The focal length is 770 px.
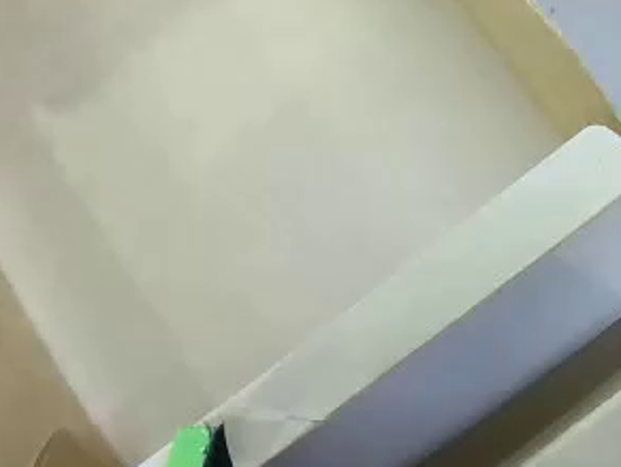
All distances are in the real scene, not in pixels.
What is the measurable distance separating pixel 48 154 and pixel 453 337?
0.515 ft

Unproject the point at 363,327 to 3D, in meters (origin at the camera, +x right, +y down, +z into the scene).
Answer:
(0.010, 0.018, 0.150)

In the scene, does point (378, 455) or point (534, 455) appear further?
point (378, 455)

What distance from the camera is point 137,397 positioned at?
0.257 meters

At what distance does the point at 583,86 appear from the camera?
0.520 feet

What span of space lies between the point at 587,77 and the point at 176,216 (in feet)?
0.488

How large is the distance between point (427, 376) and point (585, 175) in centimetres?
10.7

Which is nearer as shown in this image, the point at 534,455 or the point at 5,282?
the point at 534,455

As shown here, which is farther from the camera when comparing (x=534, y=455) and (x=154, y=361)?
(x=154, y=361)

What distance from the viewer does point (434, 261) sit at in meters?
0.148

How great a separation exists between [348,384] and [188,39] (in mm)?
154

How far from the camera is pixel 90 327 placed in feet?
0.862

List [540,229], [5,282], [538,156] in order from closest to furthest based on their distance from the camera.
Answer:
[540,229] → [538,156] → [5,282]

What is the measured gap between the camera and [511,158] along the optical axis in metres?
0.230

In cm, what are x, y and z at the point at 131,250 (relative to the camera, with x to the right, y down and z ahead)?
(-6.1, 0.6, 26.0)

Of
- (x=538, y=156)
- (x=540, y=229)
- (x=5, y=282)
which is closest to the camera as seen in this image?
(x=540, y=229)

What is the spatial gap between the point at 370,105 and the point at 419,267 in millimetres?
106

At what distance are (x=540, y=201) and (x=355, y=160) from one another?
10.4 cm

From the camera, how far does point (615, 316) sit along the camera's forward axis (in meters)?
0.220

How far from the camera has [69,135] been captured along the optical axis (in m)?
0.269

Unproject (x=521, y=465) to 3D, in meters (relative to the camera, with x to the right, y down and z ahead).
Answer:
(0.044, 0.049, 0.154)

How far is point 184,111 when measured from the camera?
25.9cm

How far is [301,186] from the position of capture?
24.6 centimetres
